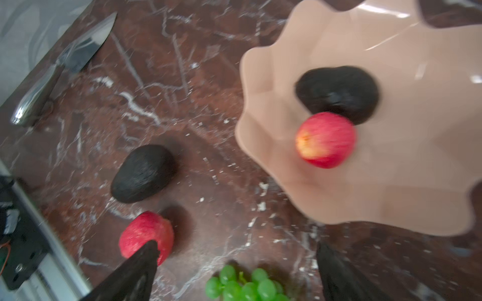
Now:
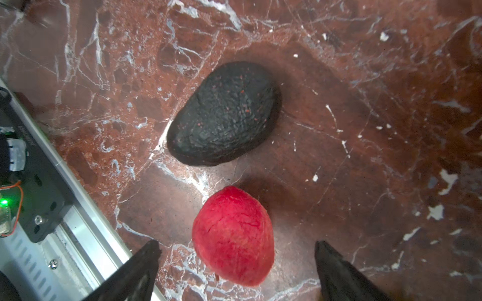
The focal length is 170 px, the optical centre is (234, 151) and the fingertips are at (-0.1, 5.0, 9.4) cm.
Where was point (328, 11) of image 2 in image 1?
[201, 112]
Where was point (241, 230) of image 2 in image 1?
[142, 230]
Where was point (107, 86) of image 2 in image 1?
[82, 165]
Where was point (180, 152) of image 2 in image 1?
[115, 195]
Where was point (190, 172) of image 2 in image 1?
[131, 211]
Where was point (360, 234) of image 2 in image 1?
[227, 229]
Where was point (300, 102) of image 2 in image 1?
[191, 158]
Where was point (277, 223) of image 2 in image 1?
[182, 233]
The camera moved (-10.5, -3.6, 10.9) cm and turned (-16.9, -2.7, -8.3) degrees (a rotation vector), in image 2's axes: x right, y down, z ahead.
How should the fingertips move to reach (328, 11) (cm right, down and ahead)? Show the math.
Same point in image 1: (201, 112)
Lens distortion: small
Without the rotation = (201, 112) rotated by (16.9, 2.7, 8.3) degrees = (216, 50)
Disparity in x = 216 − 328 = -112 px
Pixels from centre = 216 − 234 = -18 px
Depth = (focal length × move right − pixels from centre × move ahead) / disparity = (170 × (-10.5) − (-18) × 10.9) / (-112) = (-1785 − (-196.2)) / (-112) = -1588.8 / (-112) = 14.2 cm
Right of the camera ≈ 7.9 cm
Down from the camera ≈ -11.0 cm
Offset = (right, down, depth) − fingertips = (7.9, -11.0, 14.2) − (-0.1, 5.0, 9.4) = (8.0, -16.0, 4.8) cm
Would closing now pinch that exact spot? no
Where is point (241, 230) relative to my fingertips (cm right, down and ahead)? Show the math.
Same point in image 1: (142, 230)
Lens distortion: small
Without the rotation = (142, 230) rotated by (16.9, 2.7, 8.3) degrees = (152, 162)
Disparity in x = 152 − 241 = -89 px
Pixels from centre = 152 − 234 = -82 px
Depth = (focal length × move right − pixels from centre × move ahead) / disparity = (170 × (-10.5) − (-82) × 10.9) / (-89) = (-1785 − (-893.8)) / (-89) = -891.2 / (-89) = 10.0 cm
Right of the camera ≈ 0.4 cm
Down from the camera ≈ 4.3 cm
Offset = (right, down, depth) − fingertips = (0.4, 4.3, 10.0) − (-0.1, 5.0, 9.4) = (0.5, -0.7, 0.6) cm
Would closing now pinch that exact spot? maybe
